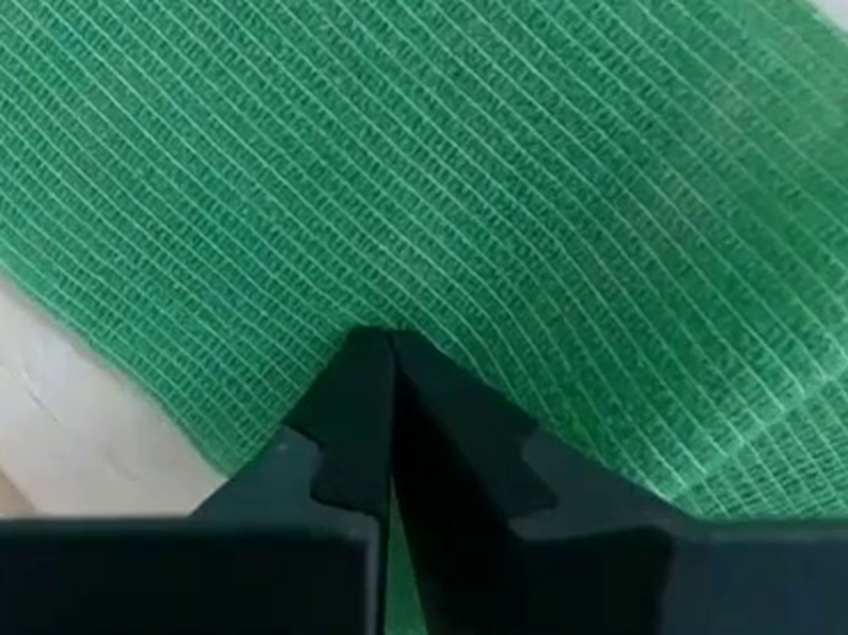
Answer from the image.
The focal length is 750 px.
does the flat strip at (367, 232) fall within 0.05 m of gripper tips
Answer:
yes
